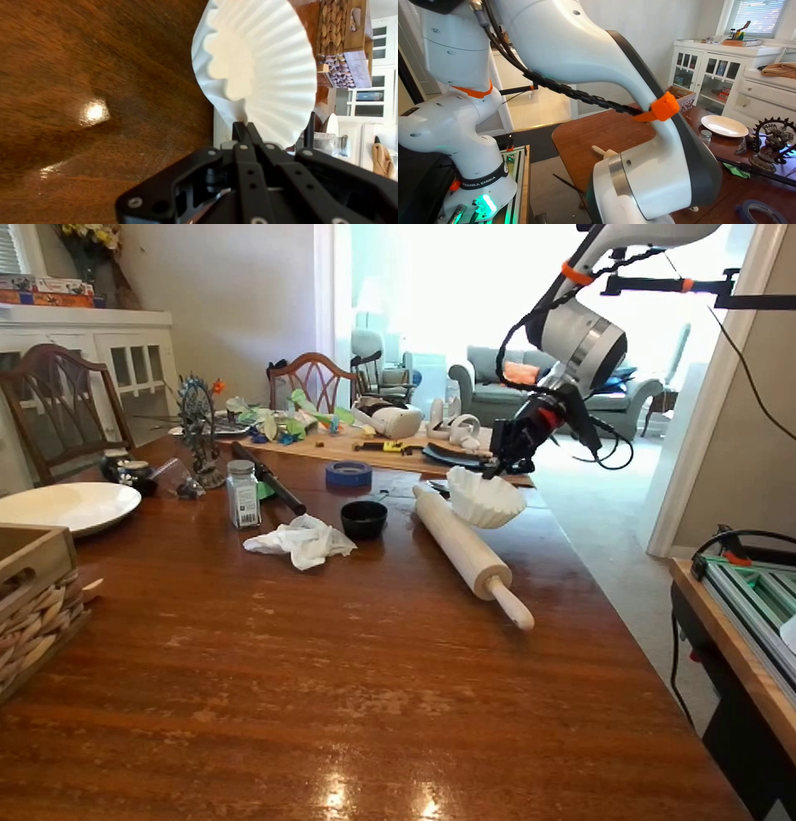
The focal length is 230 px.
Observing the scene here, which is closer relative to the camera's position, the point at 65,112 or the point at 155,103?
the point at 65,112

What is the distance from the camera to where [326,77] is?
0.797m

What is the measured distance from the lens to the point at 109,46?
18.4 cm

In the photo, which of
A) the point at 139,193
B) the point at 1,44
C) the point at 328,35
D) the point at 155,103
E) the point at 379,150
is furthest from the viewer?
the point at 379,150

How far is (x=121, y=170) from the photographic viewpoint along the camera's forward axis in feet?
0.638

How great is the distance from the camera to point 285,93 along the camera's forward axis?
0.674 feet

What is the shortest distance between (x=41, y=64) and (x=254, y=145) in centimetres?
14.5

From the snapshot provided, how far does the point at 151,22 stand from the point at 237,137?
14.1 centimetres

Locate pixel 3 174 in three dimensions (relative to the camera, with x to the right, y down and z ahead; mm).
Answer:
(-117, 37, 135)

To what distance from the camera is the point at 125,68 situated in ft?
0.640

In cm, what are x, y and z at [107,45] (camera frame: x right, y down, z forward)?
(-7.4, -5.4, 18.2)

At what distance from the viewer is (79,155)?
16.8 cm

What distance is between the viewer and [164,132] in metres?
0.230

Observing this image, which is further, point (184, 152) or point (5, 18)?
point (184, 152)

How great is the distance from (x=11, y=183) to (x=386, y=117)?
2.604 m

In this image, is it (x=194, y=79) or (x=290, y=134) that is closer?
(x=290, y=134)

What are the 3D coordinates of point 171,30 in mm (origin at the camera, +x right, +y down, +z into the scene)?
(-30, -84, 235)

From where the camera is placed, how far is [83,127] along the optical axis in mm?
170

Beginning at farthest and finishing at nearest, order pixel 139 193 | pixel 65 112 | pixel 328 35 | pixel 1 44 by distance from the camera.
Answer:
pixel 328 35
pixel 65 112
pixel 1 44
pixel 139 193

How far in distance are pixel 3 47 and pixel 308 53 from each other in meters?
0.216

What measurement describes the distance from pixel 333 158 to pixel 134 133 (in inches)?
6.07

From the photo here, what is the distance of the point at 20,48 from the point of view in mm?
140

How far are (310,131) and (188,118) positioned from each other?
1.156ft
